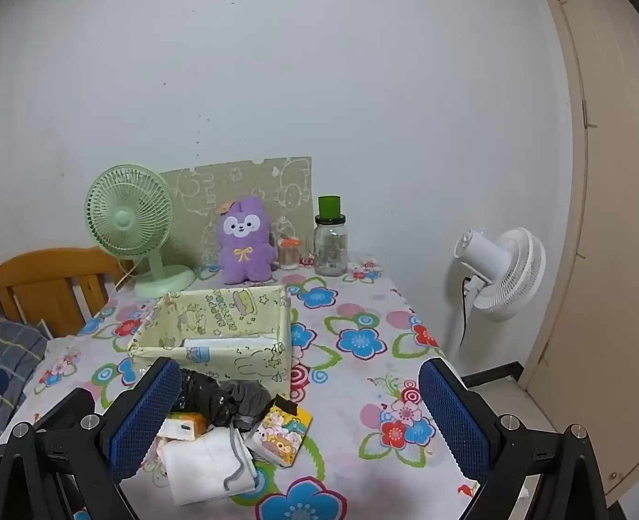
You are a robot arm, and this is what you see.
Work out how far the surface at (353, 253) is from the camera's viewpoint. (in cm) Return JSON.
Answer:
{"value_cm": 82.7}
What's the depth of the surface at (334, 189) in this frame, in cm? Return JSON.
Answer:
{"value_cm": 76.1}
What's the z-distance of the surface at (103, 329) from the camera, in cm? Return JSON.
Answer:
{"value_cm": 46.4}
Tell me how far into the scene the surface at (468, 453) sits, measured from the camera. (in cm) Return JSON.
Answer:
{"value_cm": 6.3}
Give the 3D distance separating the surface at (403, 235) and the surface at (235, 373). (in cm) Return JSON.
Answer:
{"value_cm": 66.7}
